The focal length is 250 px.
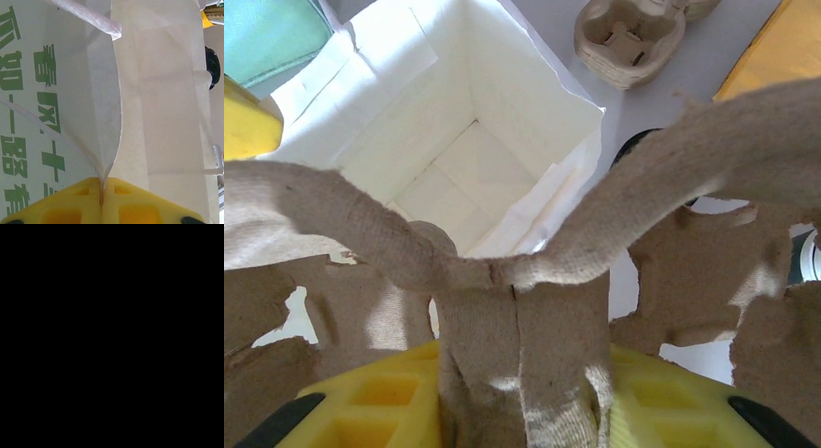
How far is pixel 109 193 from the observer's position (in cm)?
7.9

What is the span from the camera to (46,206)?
0.071m

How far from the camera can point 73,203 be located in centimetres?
7.3

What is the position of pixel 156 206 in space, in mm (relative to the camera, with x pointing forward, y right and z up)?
(72, 12, -26)

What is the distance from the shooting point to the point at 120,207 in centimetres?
7.2

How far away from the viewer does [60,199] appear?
7.5cm

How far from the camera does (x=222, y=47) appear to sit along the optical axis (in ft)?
2.484

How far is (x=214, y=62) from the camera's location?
0.496 m

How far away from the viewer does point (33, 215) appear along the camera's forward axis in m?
0.066

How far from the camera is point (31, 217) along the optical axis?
0.215 feet

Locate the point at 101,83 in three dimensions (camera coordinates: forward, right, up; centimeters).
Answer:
(8.9, -0.4, 1.0)
